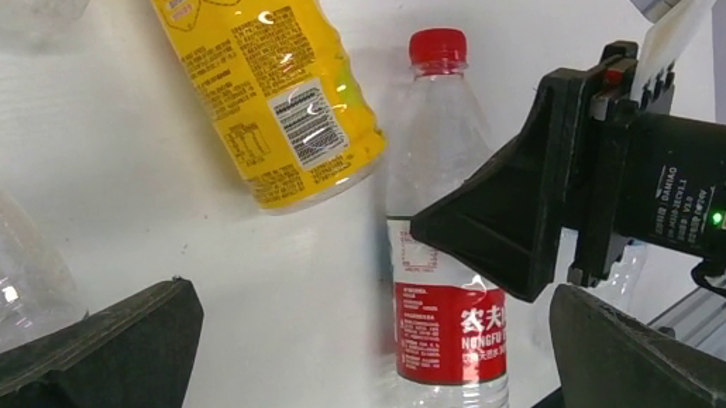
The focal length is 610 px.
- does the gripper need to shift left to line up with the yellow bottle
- yes
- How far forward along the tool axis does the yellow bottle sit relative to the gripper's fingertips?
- about 12.2 cm
